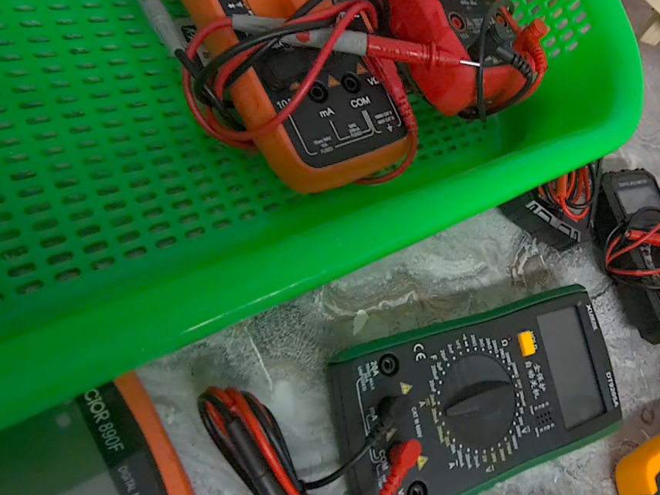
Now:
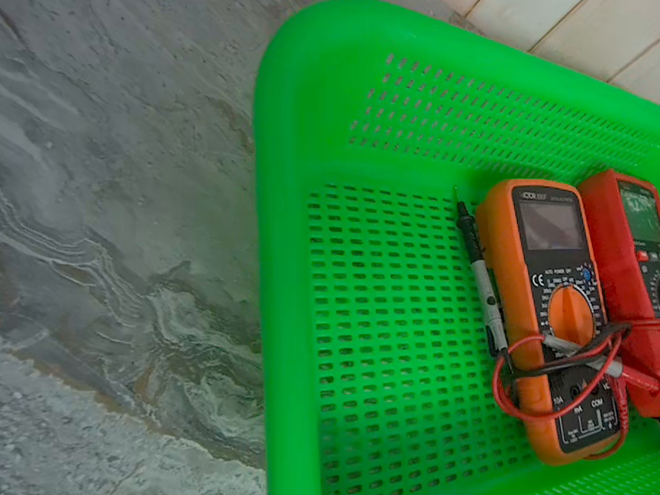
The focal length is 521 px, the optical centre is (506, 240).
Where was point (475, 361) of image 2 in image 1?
[175, 96]
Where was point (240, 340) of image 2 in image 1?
out of view
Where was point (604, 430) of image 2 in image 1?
[381, 134]
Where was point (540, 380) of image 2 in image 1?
[248, 80]
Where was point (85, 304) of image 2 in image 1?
out of view
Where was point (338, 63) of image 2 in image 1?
out of view
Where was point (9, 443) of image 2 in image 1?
out of view
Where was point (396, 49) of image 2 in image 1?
out of view
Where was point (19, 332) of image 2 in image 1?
out of view
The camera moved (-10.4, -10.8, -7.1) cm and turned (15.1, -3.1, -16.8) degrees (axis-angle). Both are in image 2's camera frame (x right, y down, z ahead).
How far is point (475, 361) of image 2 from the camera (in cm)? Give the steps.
In image 1: (175, 96)
Lens distortion: small, but non-square pixels can throw off triangulation
Depth ≈ 33.1 cm
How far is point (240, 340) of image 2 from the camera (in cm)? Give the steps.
In image 1: out of view, so can't triangulate
Depth ≈ 25.4 cm
